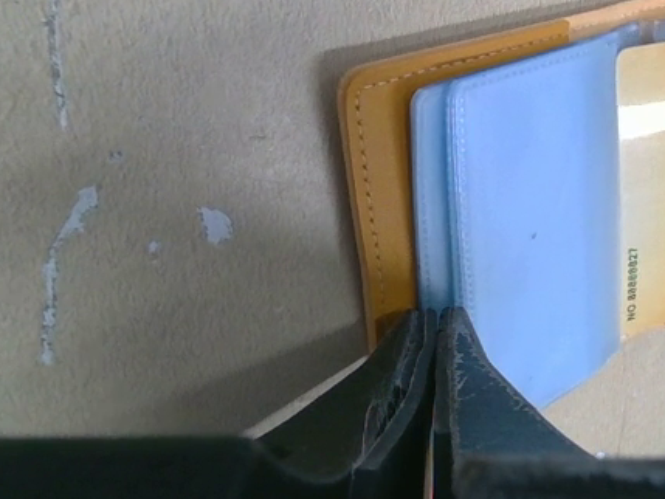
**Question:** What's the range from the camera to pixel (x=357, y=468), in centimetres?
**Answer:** 6.5cm or so.

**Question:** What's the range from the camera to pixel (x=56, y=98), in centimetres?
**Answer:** I'd say 10.7cm.

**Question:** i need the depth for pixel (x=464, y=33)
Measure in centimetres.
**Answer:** Estimated at 13.4cm.

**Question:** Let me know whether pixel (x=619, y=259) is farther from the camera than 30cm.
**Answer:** no

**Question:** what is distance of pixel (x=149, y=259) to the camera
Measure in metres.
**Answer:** 0.122m, roughly.

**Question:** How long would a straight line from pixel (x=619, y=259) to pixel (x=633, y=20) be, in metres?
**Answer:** Just about 0.061m.

